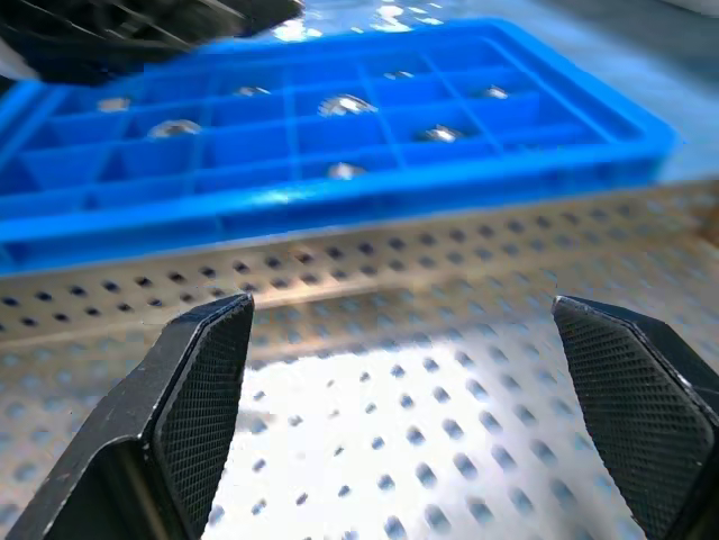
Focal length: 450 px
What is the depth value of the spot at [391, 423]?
17.3 centimetres
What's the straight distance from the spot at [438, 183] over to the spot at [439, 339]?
6.9 centimetres
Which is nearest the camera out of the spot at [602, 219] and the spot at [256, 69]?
the spot at [602, 219]
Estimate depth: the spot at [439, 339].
20.0 centimetres
